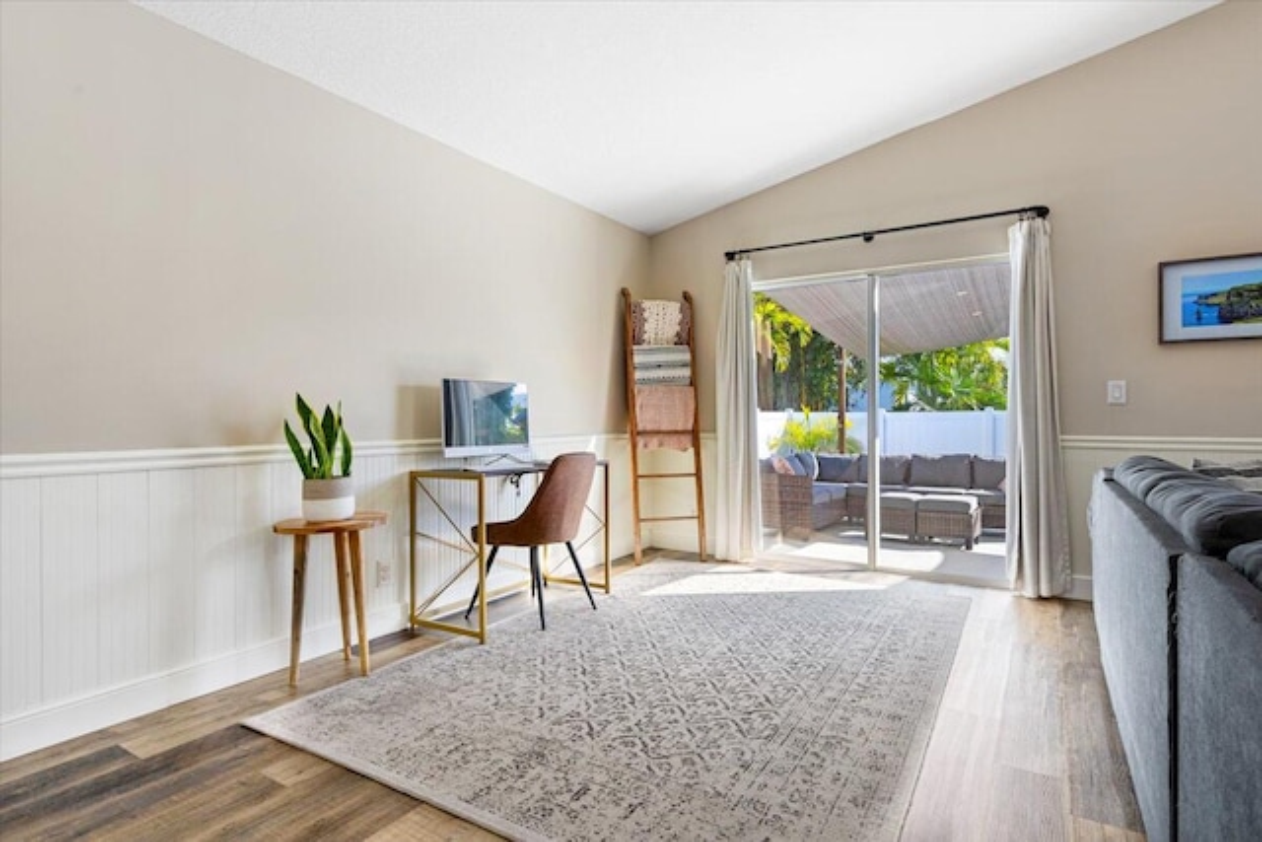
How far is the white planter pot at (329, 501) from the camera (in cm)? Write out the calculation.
Opposite edges: (301, 499), (355, 499)
Physical span ≈ 20.3 cm
Span in pixels = 355 - 301 = 54 px
Focal length ≈ 700 px
Distance = focal length · physical span / span in pixels = 700 · 20.3 / 54 = 263.1 cm
